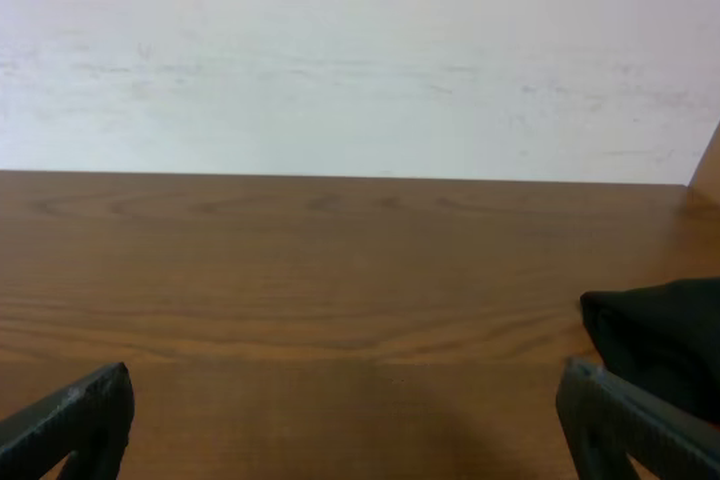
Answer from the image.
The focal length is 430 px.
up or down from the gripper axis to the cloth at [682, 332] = down
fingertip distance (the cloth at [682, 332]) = 272 mm
